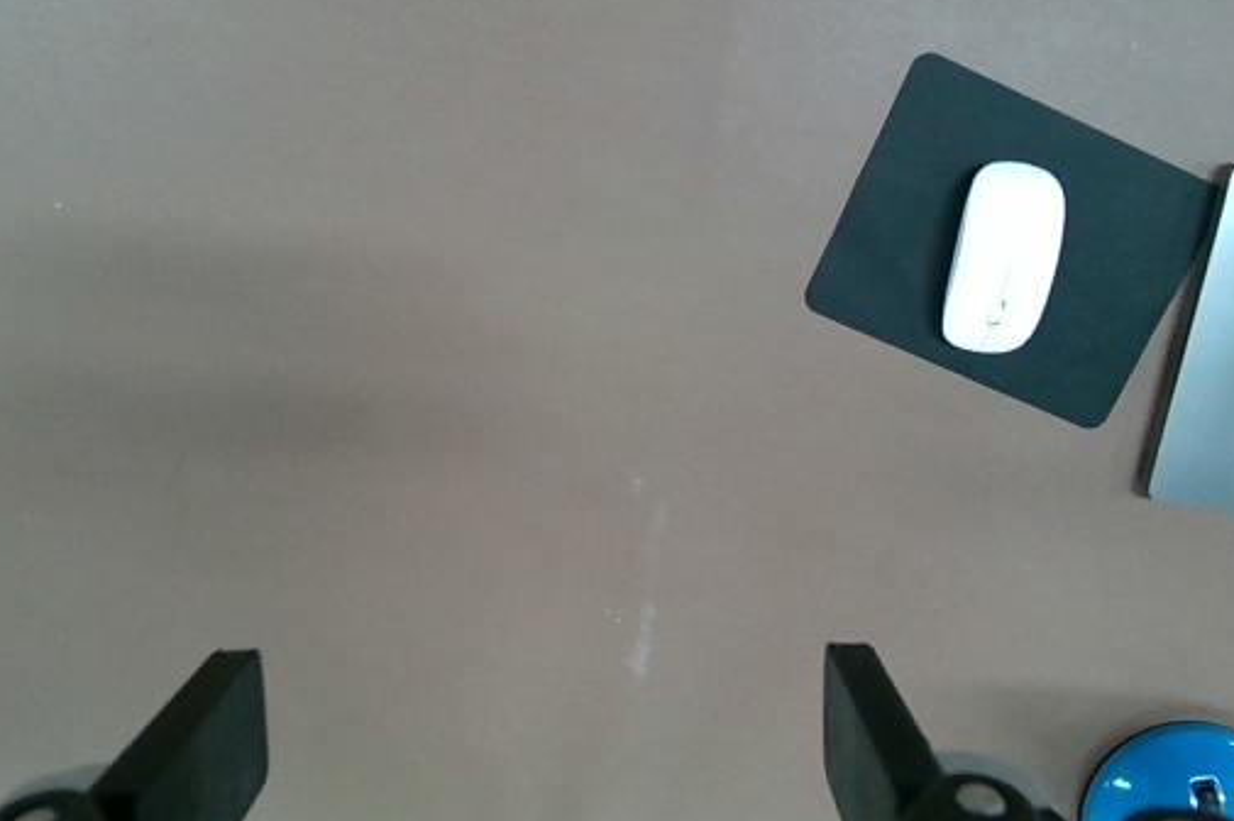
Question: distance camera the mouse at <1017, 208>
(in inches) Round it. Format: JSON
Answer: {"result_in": 21}

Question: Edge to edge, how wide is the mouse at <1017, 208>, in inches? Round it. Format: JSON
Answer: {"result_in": 2}

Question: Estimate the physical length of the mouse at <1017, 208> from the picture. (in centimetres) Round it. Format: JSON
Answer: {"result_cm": 11}

